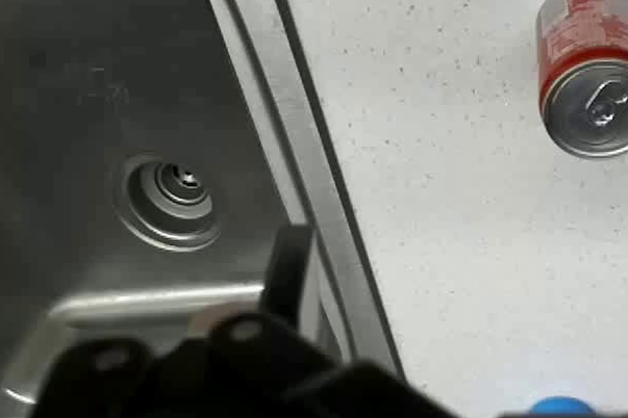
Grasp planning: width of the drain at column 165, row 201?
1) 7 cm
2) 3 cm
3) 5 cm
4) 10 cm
4
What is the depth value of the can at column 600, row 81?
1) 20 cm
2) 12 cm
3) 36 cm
3
